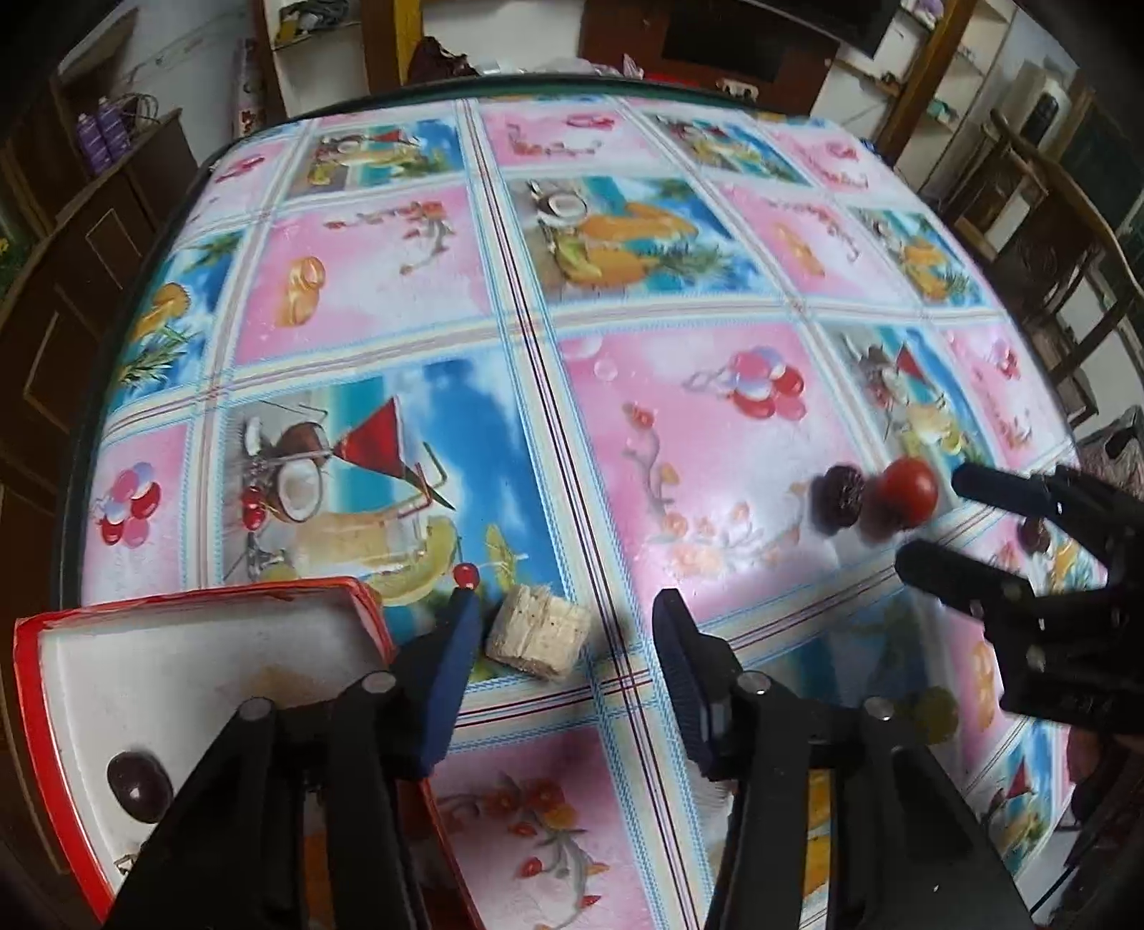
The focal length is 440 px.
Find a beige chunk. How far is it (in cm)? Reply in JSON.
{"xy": [538, 634], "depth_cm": 11.1}
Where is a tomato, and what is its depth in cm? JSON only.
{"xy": [907, 488], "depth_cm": 14.1}
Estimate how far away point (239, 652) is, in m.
0.111
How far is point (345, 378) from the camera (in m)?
0.159
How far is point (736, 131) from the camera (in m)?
0.305
